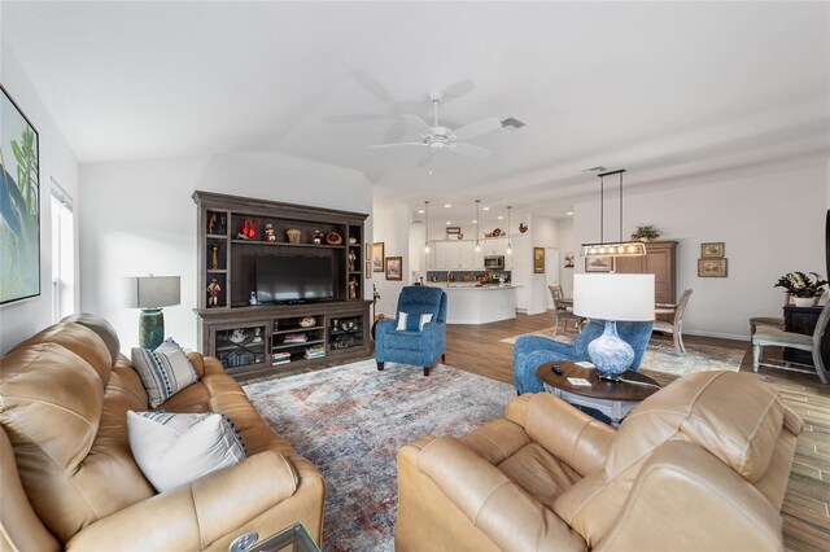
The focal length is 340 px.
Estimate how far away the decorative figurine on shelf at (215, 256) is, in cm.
409.0
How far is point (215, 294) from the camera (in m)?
4.082
